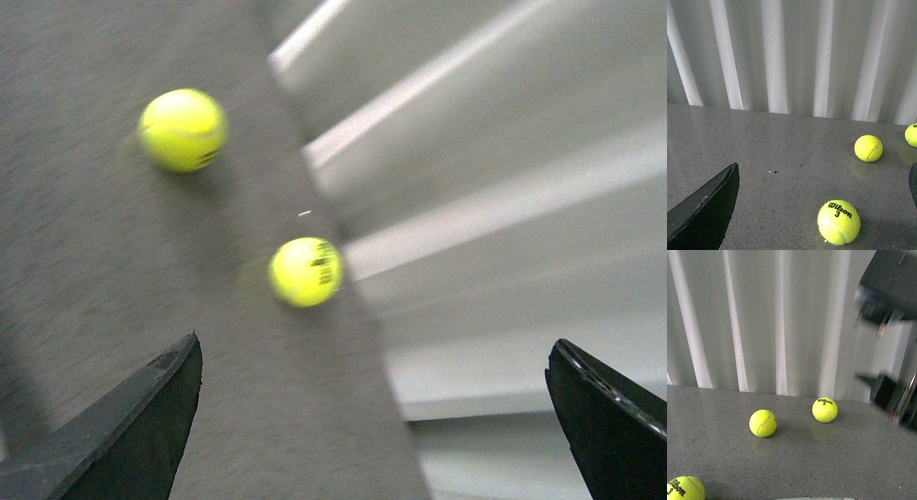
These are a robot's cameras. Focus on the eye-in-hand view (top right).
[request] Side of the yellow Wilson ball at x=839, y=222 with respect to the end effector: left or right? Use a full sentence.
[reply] For alignment with the yellow Wilson ball at x=839, y=222, the direction of travel is right.
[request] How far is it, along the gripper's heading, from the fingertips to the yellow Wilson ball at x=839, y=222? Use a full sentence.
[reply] The forward offset of the yellow Wilson ball at x=839, y=222 from the gripper's fingertips along the approach axis is 12.5 centimeters.
